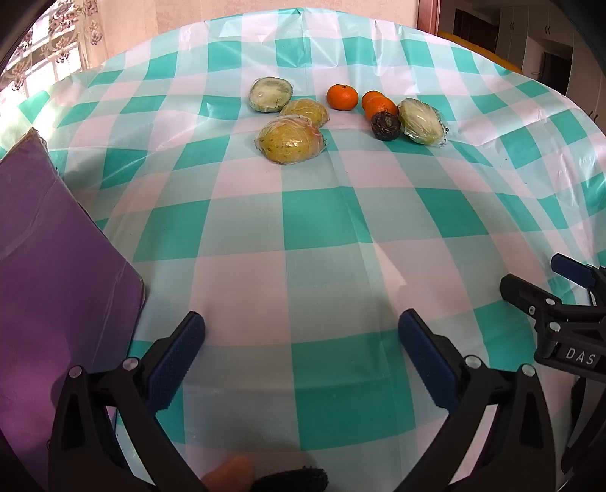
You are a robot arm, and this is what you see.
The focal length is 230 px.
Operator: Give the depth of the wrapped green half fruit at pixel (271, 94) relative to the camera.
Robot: 266 mm.
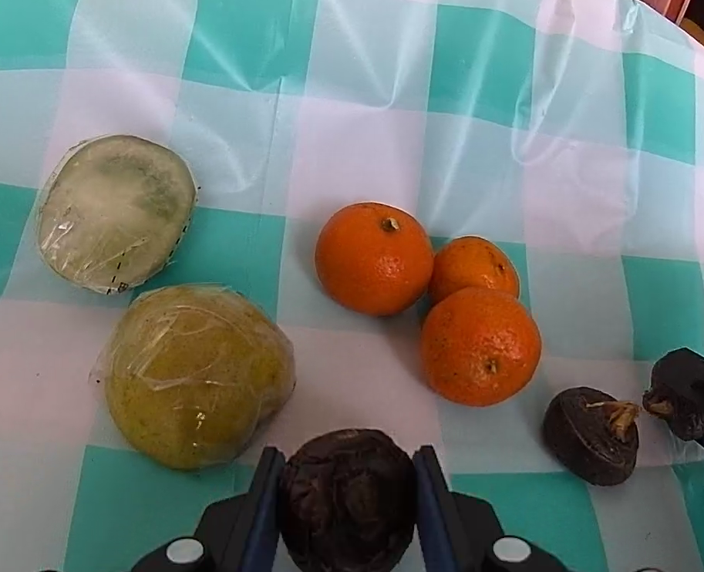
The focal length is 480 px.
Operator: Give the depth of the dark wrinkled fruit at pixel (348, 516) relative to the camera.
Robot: 93 mm.
